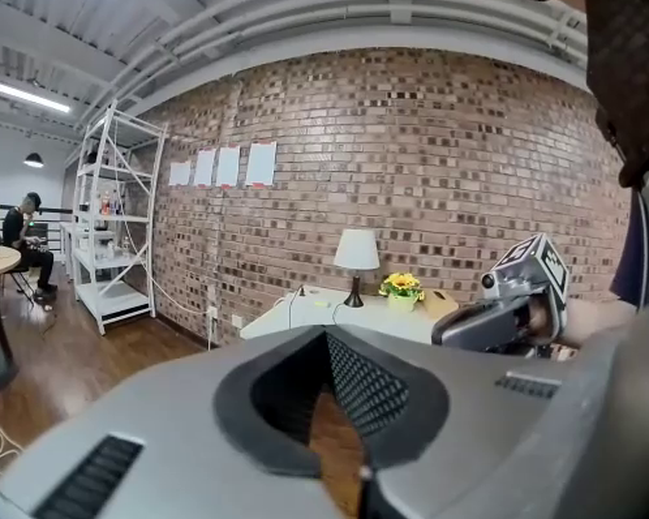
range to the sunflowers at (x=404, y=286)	84.8 centimeters
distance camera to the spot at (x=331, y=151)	102.4 centimeters
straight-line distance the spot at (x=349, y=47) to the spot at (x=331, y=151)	82.1 centimeters
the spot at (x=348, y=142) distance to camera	99.1 centimeters
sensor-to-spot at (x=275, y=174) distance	113.0 centimeters
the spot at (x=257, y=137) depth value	112.8 centimeters
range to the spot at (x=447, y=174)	88.5 centimeters
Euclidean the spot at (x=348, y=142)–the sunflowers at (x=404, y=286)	82.5 centimeters
